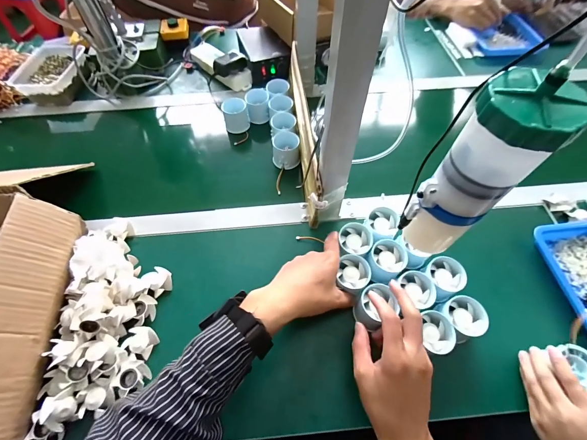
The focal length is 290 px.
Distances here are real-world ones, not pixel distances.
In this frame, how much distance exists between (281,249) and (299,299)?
206 mm

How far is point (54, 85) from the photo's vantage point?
2.204ft

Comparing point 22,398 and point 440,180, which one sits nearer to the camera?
point 440,180

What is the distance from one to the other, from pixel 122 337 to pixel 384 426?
360 mm

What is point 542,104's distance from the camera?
0.562 ft

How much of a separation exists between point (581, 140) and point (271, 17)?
0.972 m

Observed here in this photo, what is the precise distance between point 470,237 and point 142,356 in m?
0.555

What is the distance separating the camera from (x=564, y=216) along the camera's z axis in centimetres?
52.8

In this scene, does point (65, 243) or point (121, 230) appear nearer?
point (65, 243)

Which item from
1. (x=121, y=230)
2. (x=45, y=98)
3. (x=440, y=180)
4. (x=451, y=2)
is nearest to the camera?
(x=440, y=180)

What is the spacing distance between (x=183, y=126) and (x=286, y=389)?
818 mm

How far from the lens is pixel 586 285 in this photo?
1.527ft

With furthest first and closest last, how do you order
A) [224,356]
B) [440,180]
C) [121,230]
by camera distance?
[121,230]
[224,356]
[440,180]

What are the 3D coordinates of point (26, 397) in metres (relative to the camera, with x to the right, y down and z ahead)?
(-0.320, 0.212, 0.355)

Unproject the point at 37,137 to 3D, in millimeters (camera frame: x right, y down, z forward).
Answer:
(-686, -222, 777)

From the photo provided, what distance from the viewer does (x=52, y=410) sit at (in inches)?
13.99

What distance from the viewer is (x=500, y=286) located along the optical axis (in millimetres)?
461

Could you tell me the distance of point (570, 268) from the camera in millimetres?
475

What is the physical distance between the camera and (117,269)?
44.7 centimetres

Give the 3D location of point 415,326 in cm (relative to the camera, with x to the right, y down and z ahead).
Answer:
(14.3, 12.4, 34.7)

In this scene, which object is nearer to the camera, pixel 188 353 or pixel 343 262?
pixel 188 353

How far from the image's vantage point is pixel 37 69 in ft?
2.361

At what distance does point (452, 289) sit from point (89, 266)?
530 mm
